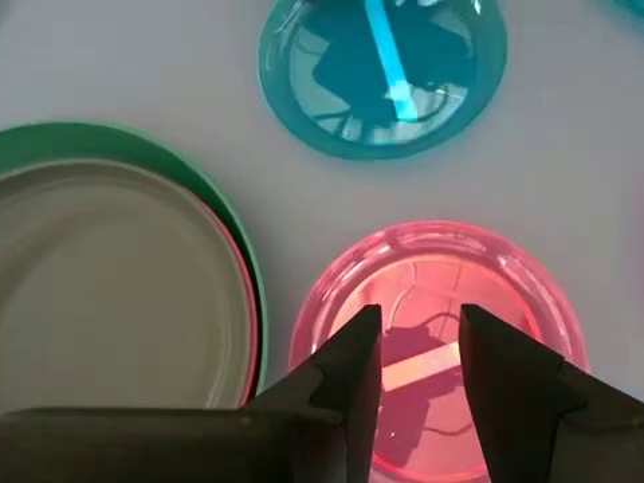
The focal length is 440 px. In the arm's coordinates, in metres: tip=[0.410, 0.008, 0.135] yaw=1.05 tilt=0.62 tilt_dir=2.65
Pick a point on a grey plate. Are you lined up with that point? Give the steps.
Grey plate: at (79, 281)
Spot straight below the gripper: (404, 344)
Offset right in the picture ≈ -0.171 m
Offset up in the picture ≈ 0.032 m
Picture right, in the arm's axes = (cos(yaw), sin(yaw)) = (cos(1.05), sin(1.05)) = (0.498, 0.867)
Picture up, in the arm's axes = (-sin(yaw), cos(yaw)) = (-0.867, 0.498)
Move = offset right × picture right + offset up × picture up = -0.171 × (0.498, 0.867) + 0.032 × (-0.867, 0.498) = (-0.113, -0.132) m
Goal = tip + move = (0.410, 0.008) + (-0.113, -0.132) = (0.297, -0.124) m
Length of the move = √((-0.113)² + (-0.132)²) = 0.174 m
Lined up (within 0.02 m)? 0.174 ≥ 0.02, so no
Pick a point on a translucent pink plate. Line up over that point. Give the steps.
Translucent pink plate: at (435, 302)
Spot straight below the gripper: (404, 344)
Offset right in the picture ≈ 0.017 m
Offset up in the picture ≈ 0.021 m
Picture right, in the arm's axes = (cos(yaw), sin(yaw)) = (cos(1.05), sin(1.05)) = (0.498, 0.867)
Picture up, in the arm's axes = (-sin(yaw), cos(yaw)) = (-0.867, 0.498)
Move = offset right × picture right + offset up × picture up = 0.017 × (0.498, 0.867) + 0.021 × (-0.867, 0.498) = (-0.010, 0.025) m
Goal = tip + move = (0.410, 0.008) + (-0.010, 0.025) = (0.400, 0.033) m
Length of the move = √((-0.010)² + 0.025²) = 0.027 m
Lined up before moving (within 0.02 m)? 0.027 ≥ 0.02, so no
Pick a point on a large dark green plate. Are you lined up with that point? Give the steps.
Large dark green plate: at (235, 230)
Spot straight below the gripper: (404, 344)
Offset right in the picture ≈ -0.089 m
Offset up in the picture ≈ 0.059 m
Picture right, in the arm's axes = (cos(yaw), sin(yaw)) = (cos(1.05), sin(1.05)) = (0.498, 0.867)
Picture up, in the arm's axes = (-sin(yaw), cos(yaw)) = (-0.867, 0.498)
Move = offset right × picture right + offset up × picture up = -0.089 × (0.498, 0.867) + 0.059 × (-0.867, 0.498) = (-0.095, -0.048) m
Goal = tip + move = (0.410, 0.008) + (-0.095, -0.048) = (0.315, -0.040) m
Length of the move = √((-0.095)² + (-0.048)²) = 0.106 m
Lined up (within 0.02 m)? 0.106 ≥ 0.02, so no
